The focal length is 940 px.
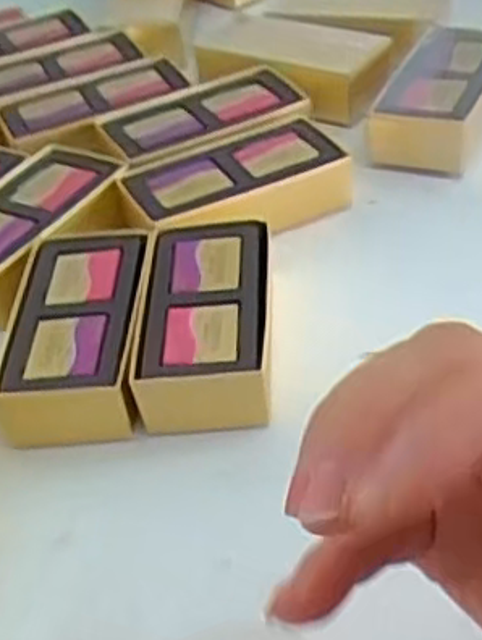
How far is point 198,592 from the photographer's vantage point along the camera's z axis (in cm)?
34.2

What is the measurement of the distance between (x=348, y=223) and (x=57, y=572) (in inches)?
10.14

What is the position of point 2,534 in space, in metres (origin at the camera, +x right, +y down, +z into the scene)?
(-0.094, 0.085, 0.367)

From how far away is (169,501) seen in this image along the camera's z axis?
380mm

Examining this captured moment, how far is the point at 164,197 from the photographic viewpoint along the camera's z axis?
50.4cm

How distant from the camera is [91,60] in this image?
0.64 metres

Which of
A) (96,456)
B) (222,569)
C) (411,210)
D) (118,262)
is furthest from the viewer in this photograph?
(411,210)

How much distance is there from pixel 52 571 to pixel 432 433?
23.5 cm

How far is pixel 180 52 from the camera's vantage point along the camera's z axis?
0.68 meters

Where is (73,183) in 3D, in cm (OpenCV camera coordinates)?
(-8.9, -7.1, 52.8)

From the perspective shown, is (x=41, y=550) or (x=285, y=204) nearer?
(x=41, y=550)

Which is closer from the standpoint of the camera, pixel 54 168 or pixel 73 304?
pixel 73 304

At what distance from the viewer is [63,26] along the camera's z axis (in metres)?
0.68

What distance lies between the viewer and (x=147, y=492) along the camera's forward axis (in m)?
0.39

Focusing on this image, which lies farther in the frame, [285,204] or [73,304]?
[285,204]

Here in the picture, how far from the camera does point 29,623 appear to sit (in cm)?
33.6

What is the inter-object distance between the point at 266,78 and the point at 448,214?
15.0cm

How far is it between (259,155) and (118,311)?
0.464 feet

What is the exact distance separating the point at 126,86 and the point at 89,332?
0.23m

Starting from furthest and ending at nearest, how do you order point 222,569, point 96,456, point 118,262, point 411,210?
point 411,210 > point 118,262 > point 96,456 > point 222,569

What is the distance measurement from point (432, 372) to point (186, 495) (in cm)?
22.7

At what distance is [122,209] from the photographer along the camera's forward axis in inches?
19.43

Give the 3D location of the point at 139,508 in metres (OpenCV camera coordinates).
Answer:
(-0.041, 0.077, 0.379)
